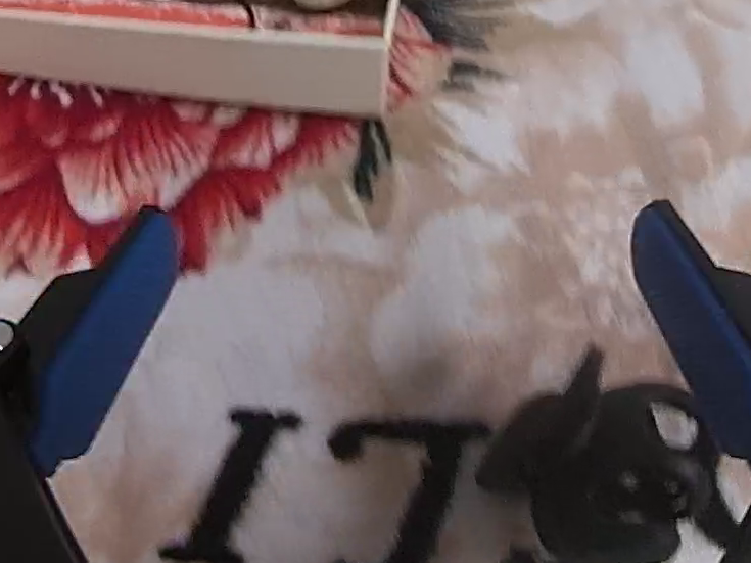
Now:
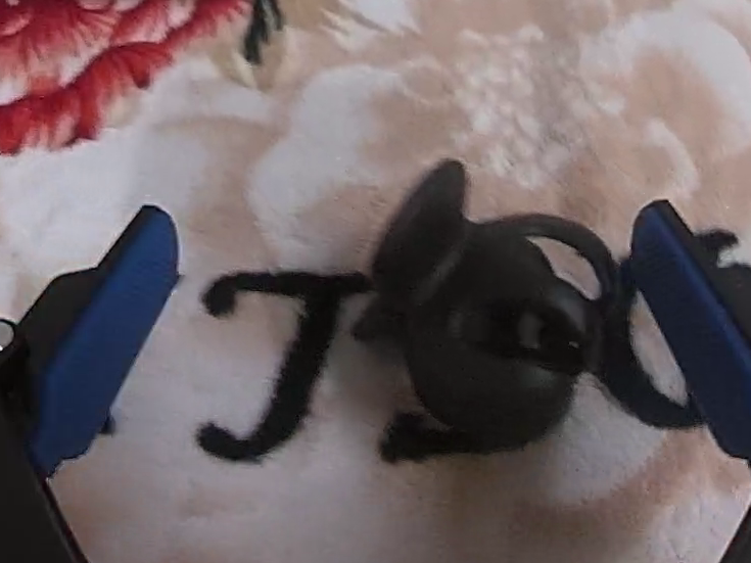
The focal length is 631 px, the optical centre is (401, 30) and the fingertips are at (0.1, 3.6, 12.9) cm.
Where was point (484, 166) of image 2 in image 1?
[592, 316]
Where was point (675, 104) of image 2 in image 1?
out of view
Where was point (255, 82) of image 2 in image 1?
[368, 220]
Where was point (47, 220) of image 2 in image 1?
[155, 356]
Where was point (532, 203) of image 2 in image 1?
[638, 358]
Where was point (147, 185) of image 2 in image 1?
[262, 326]
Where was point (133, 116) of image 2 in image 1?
[243, 249]
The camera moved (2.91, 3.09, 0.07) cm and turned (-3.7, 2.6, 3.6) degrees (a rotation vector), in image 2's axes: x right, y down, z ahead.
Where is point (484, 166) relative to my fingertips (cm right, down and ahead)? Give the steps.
Match in image 1: (592, 316)
Lens distortion: too large to triangulate
Estimated depth ≈ 16.5 cm
Right of the camera = (x − centre x) × depth / focal length = (484 − 401) × 16.5 / 631 = 2.2 cm
Down from the camera = (y − centre y) × depth / focal length = (166 − 30) × 16.5 / 631 = 3.6 cm
From the fingertips = (right, down, depth) − fingertips = (2.2, 3.6, 16.5) − (0.1, 3.6, 12.9) = (2.1, 0.0, 3.6) cm
Would the fingertips close on that exact spot? no
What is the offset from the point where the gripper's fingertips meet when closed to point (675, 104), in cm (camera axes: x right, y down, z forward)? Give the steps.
Match in image 1: out of view, so can't triangulate
Estimated depth ≈ 17.3 cm
Right of the camera ≈ 8.1 cm
Down from the camera ≈ 2.2 cm
From the fingertips = (right, down, depth) − fingertips = (8.1, 2.2, 17.3) − (0.1, 3.6, 12.9) = (8.0, -1.4, 4.4) cm
Would the fingertips close on that exact spot? no
